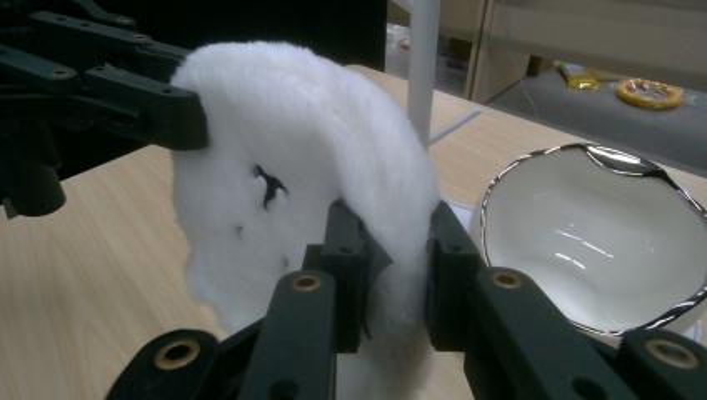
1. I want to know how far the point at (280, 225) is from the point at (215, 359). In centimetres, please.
~8.4 cm.
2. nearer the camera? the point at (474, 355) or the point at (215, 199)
The point at (474, 355).
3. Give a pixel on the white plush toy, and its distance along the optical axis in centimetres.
(302, 159), 10.8 cm
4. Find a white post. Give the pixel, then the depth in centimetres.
(421, 69), 26.6 cm
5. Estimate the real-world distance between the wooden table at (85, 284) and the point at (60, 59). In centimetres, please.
~22.8 cm.
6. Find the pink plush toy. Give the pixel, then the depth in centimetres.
This photo doesn't show any pink plush toy.
